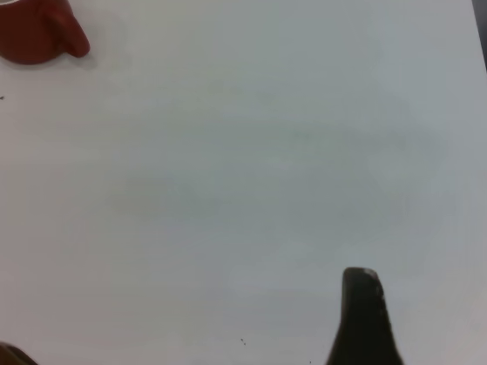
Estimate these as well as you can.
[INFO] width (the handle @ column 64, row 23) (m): 0.022
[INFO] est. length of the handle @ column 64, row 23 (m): 0.059
